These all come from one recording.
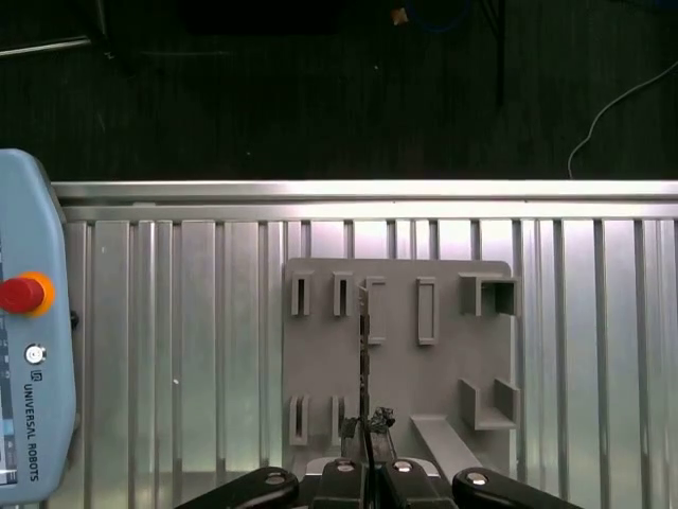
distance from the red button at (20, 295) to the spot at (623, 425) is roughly 54 cm
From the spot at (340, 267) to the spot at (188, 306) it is 14 cm.
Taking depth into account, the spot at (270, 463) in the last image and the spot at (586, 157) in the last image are 126 cm apart.
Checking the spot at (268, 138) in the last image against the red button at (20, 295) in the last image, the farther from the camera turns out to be the spot at (268, 138) in the last image.
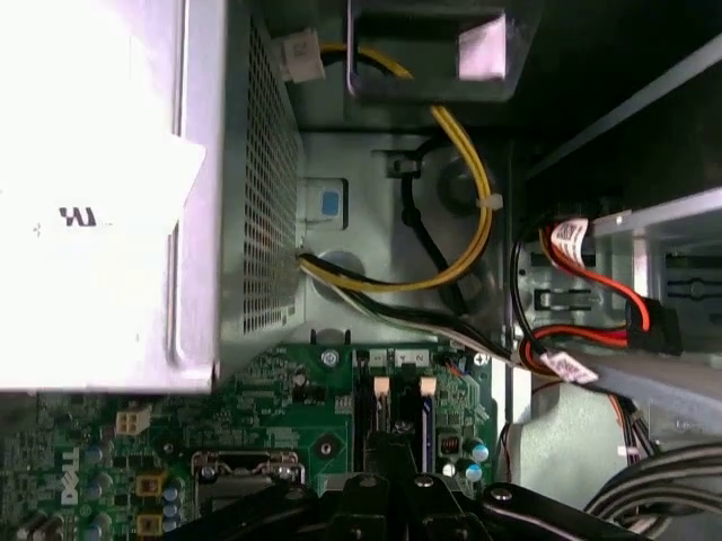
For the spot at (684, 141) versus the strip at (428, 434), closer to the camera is the spot at (684, 141).
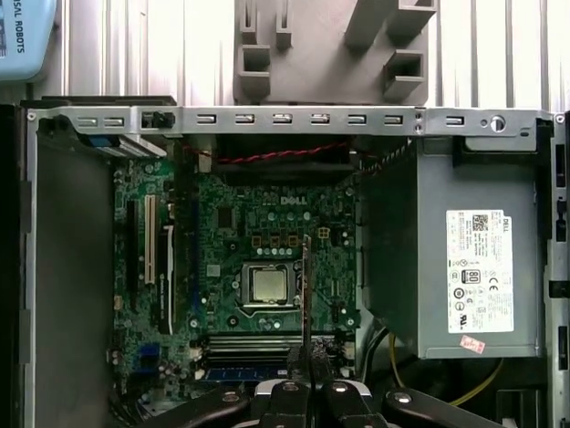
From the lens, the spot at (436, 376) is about 38 cm away.
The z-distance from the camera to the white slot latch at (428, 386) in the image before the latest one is 20 cm.
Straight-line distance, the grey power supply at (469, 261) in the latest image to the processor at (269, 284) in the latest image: 19 cm.
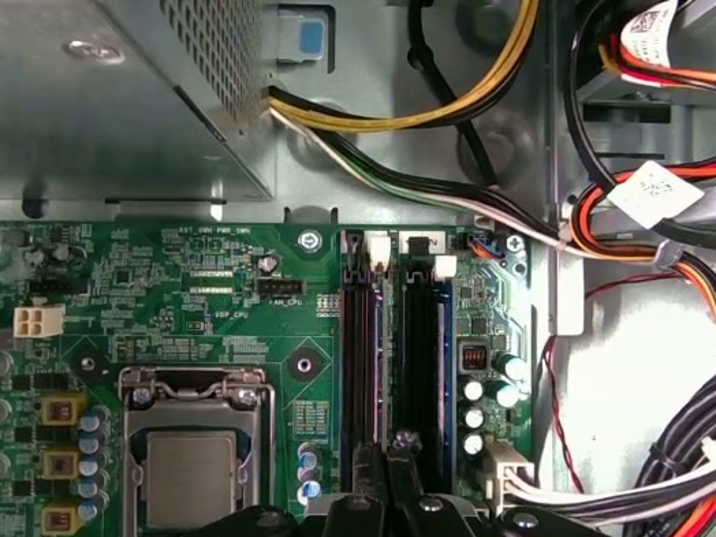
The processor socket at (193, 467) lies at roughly 18 cm from the camera.
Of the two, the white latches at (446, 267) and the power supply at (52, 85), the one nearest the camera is the power supply.
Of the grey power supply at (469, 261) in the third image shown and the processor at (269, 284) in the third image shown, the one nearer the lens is the grey power supply.
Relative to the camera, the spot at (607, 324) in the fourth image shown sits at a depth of 21 cm.
